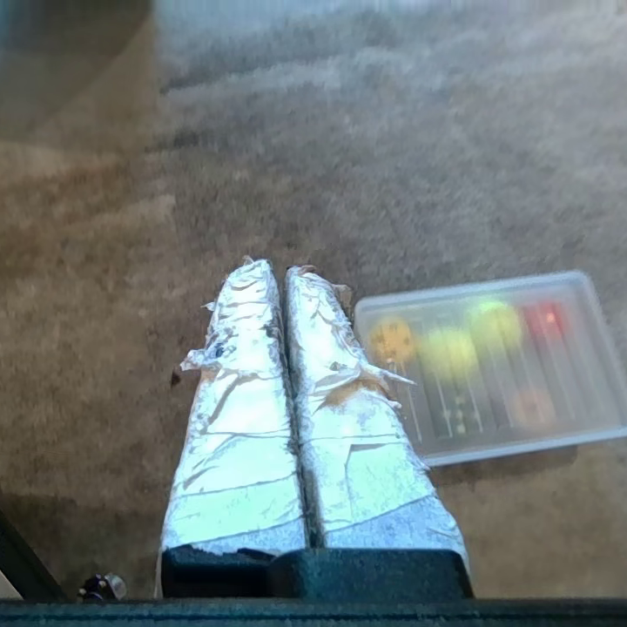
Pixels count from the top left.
Of the two upright gridlines in a rule-of-thirds overlay, which one, left or right, is more distant from the yellow-green tennis ball?
left
Suppose the photo fades out column by column, beginning on the left. Is the translucent plastic box near (501, 345) gone before the middle of the picture?
no
If the gripper is at the image centre, which way, left or right, must it move in the image to get away from the translucent plastic box near (501, 345)?
left
If each half of the frame held a separate inventory, which half's inventory, right or left, would contain the yellow-green tennis ball?
right
